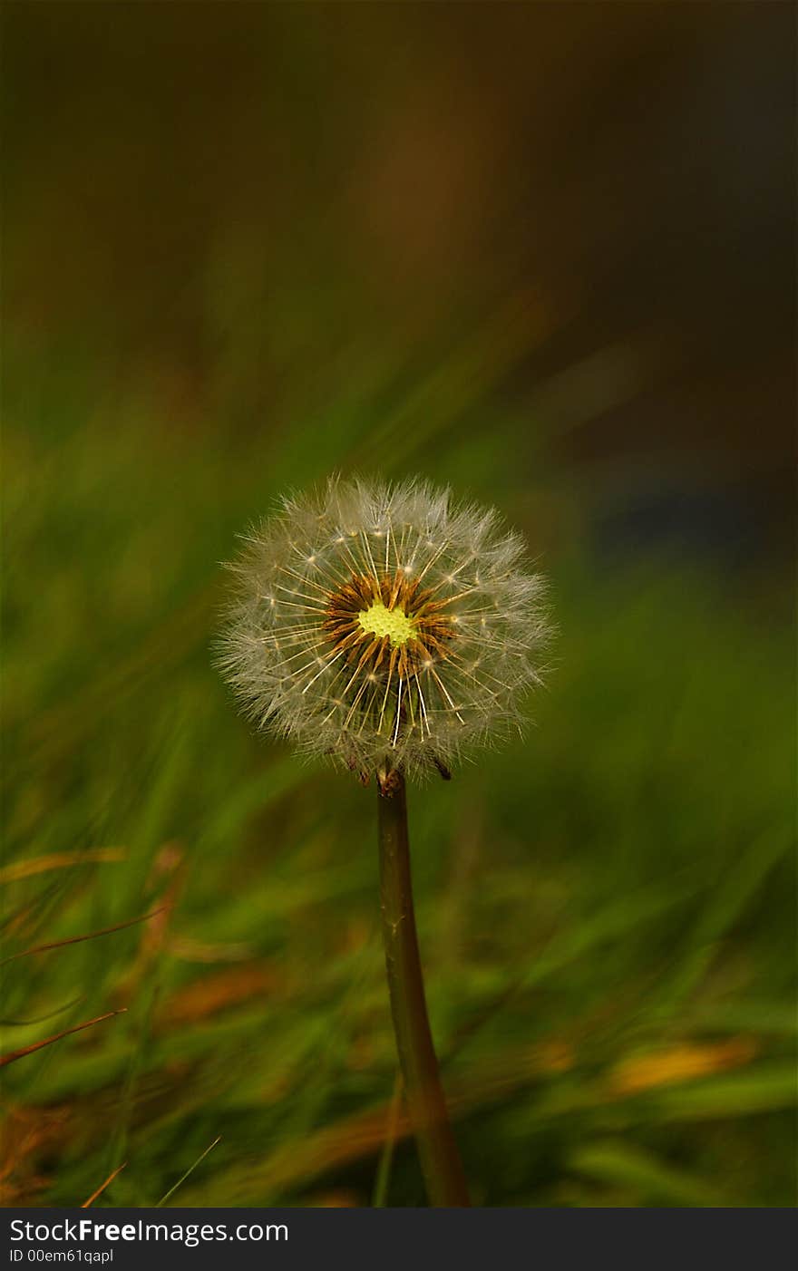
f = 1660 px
Q: How far back from the lens is the white dandelion seed?
[1] 19.9 cm
[2] 29.9 cm
A: 1
Q: How far back from the lens is the green stem seen at column 413, row 1005?
[1] 87.9 cm
[2] 19.3 cm
[3] 41.1 cm
A: 2
Q: How far back from the lens is the point at column 349, row 634?
[1] 20.1 cm
[2] 9.8 cm
A: 1
